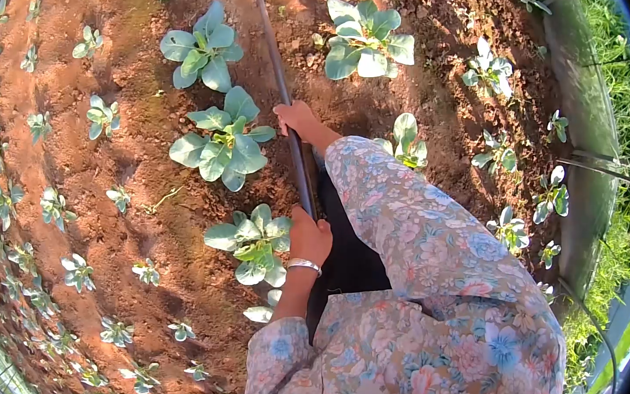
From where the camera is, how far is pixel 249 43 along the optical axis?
3.259ft

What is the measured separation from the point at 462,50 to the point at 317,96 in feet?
2.551

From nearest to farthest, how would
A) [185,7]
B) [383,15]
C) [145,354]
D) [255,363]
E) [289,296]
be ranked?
[255,363]
[289,296]
[383,15]
[185,7]
[145,354]

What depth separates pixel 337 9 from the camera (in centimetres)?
82.8

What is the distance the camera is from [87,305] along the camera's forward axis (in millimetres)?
1316

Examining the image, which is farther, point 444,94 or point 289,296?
point 444,94

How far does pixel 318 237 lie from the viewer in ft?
1.384

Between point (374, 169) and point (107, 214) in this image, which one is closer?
point (374, 169)

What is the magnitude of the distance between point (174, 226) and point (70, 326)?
151.6cm

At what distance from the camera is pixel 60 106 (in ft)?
3.135

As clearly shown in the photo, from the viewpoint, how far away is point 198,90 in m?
1.034

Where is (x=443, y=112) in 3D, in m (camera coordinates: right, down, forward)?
(0.649, -0.398, 1.164)

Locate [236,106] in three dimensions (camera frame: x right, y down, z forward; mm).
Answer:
(-288, -345, 941)

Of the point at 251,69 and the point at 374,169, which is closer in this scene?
the point at 374,169

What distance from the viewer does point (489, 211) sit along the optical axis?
120.7 cm

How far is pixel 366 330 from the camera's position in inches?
10.30

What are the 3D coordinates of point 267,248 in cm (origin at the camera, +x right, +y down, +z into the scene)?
(-19.5, 21.4, 108.4)

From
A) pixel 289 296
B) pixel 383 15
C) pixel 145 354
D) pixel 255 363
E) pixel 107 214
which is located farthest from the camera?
pixel 145 354

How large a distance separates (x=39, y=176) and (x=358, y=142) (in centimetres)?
197.1

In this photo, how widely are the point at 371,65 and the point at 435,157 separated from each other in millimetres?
577

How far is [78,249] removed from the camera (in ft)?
3.722

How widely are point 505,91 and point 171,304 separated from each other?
2100 millimetres

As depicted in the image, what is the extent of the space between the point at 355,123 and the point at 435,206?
3.048 feet
